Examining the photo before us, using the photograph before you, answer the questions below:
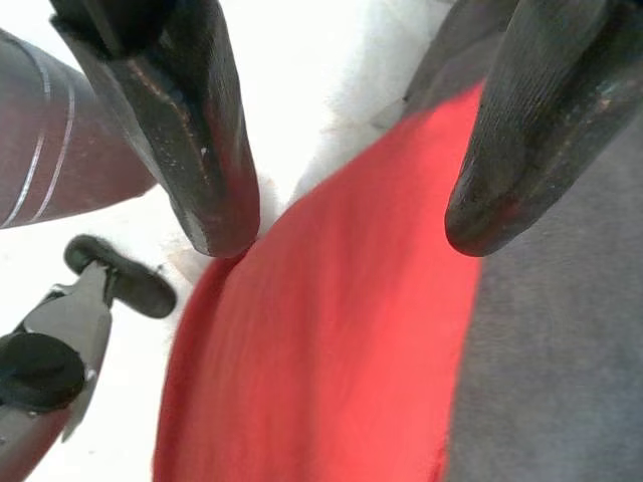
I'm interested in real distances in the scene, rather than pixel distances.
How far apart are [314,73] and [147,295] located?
1.530 feet

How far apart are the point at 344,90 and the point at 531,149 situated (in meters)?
0.69

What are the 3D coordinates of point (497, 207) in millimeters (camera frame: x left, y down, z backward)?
(-34, -8, -78)

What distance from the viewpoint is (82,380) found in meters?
0.36

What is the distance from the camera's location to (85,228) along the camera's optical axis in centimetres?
62.0

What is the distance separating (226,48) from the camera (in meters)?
0.07

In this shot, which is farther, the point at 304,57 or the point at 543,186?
the point at 304,57

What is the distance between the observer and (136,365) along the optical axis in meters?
0.67

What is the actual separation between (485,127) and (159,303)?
644 millimetres

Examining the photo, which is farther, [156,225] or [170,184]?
[156,225]

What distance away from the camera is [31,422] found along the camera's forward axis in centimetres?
30.9

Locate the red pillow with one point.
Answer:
(343, 330)

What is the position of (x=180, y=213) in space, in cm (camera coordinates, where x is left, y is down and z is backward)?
(2.7, -0.6, -7.5)

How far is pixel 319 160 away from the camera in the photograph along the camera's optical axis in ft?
2.34

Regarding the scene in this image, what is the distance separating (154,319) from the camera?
660 mm

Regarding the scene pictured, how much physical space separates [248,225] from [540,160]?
2.28 inches

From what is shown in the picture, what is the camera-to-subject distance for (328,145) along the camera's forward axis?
712mm
